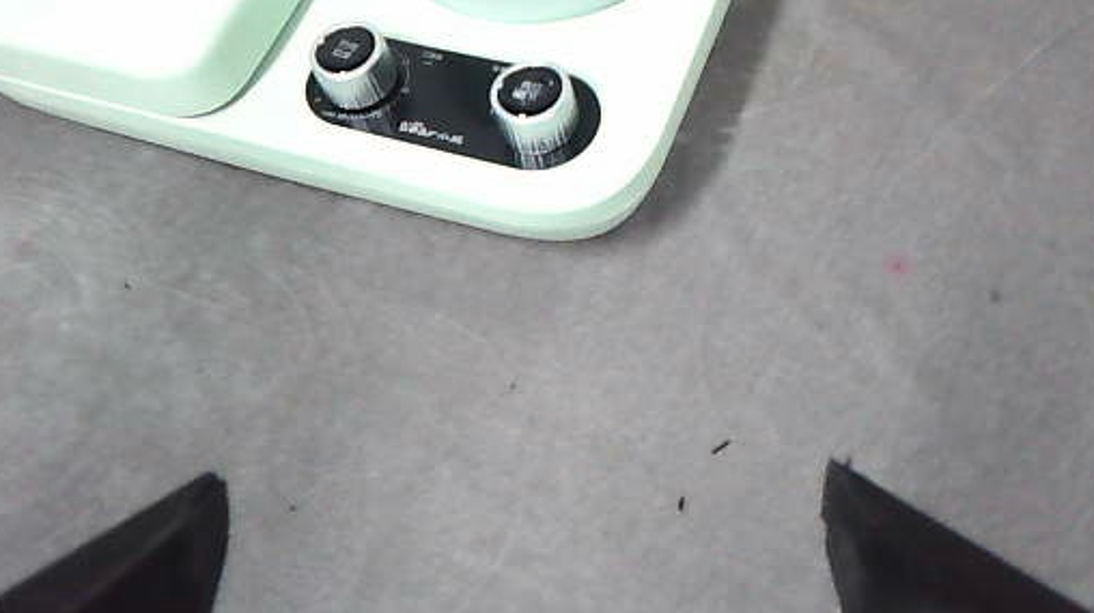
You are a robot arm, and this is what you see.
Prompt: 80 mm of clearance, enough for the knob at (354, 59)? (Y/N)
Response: Y

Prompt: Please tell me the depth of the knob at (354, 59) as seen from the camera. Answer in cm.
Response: 40.6 cm

